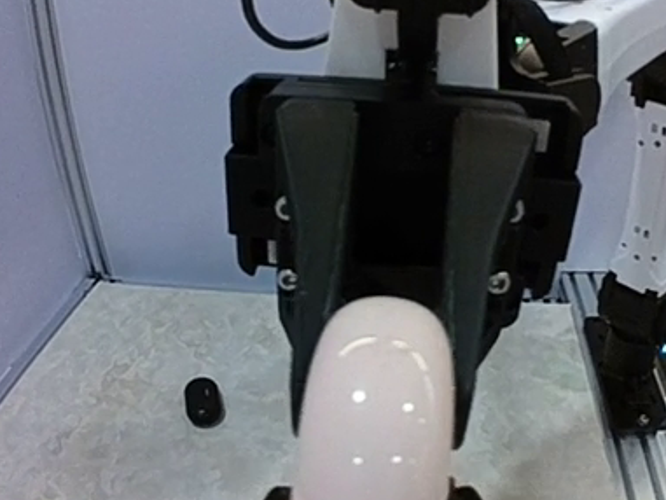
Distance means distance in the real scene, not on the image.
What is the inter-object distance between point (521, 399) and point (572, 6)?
449 millimetres

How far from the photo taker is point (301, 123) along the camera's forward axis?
13.9 centimetres

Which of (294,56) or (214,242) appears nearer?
(294,56)

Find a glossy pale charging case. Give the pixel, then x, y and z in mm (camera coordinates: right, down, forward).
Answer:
(373, 451), at (5, 26, 72)

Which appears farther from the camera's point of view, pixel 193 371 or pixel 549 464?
pixel 193 371

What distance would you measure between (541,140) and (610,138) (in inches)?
25.76

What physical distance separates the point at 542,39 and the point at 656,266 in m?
0.358

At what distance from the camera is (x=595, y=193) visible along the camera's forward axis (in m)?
0.770

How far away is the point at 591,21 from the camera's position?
287mm

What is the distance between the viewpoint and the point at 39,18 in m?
0.739

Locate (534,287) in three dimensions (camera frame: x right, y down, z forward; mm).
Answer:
(62, 12, 178)

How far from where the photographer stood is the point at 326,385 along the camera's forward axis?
81mm

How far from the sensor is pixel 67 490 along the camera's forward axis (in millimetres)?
547

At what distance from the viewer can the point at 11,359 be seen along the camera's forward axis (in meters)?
0.734

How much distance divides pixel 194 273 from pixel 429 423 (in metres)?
0.893

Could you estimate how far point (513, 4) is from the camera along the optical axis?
0.235m

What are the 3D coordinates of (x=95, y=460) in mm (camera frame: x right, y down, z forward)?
(-257, 228, 583)

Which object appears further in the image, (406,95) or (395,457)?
(406,95)
